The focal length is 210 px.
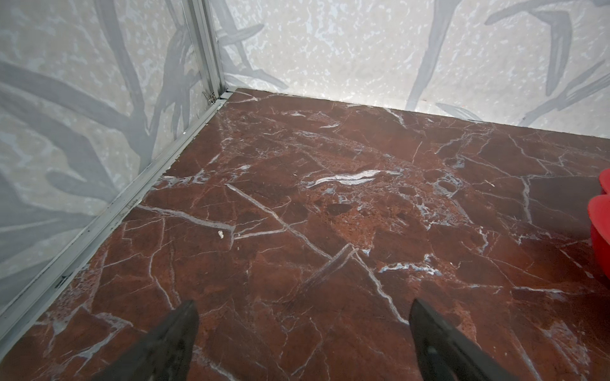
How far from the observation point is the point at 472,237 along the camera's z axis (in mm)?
217

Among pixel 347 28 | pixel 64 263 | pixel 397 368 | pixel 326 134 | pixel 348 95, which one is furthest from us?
pixel 348 95

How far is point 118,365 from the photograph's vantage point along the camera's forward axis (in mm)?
61

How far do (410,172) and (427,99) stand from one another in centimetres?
20.9

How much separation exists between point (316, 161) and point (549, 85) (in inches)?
16.33

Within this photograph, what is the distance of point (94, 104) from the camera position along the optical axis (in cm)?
24.6

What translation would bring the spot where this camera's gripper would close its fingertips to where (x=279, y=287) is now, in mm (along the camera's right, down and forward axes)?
(-20, 24, 81)

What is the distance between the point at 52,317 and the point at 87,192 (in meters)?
0.148

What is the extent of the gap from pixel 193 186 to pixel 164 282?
0.101 m

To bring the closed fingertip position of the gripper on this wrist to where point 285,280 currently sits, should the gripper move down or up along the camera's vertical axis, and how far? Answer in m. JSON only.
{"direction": "down", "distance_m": 0.020}

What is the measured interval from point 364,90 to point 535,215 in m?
0.303

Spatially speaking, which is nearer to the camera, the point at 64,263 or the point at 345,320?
the point at 345,320

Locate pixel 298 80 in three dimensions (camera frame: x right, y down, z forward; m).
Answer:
(-0.011, -0.200, 0.421)

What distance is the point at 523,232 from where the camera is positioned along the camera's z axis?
0.732 ft

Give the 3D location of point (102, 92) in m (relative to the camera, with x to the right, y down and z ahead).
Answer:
(-0.237, -0.108, 0.252)

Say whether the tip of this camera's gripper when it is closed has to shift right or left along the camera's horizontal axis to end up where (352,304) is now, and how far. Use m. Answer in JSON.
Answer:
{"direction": "right", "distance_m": 0.039}

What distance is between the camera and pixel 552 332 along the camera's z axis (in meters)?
0.164

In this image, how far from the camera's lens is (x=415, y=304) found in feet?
0.301

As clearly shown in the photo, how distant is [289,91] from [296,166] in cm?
23.2

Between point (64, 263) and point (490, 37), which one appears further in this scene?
point (490, 37)

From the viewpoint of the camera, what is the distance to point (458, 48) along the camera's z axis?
0.343 m

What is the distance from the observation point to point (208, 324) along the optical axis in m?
0.155

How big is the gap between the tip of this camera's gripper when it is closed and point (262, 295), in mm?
88

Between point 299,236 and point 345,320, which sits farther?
point 299,236

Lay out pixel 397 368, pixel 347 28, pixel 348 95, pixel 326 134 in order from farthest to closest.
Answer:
pixel 348 95, pixel 347 28, pixel 326 134, pixel 397 368

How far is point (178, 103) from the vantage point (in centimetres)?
37.2

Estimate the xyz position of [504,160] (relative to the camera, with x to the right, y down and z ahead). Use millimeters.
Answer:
(285, -38, 303)
